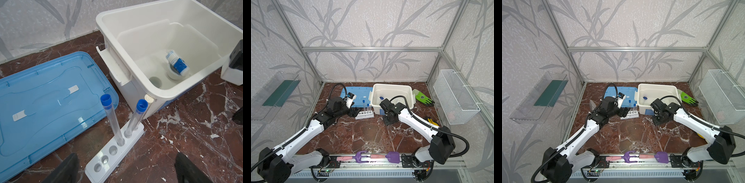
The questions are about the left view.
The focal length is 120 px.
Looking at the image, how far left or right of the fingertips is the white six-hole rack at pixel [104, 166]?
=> 41 mm left
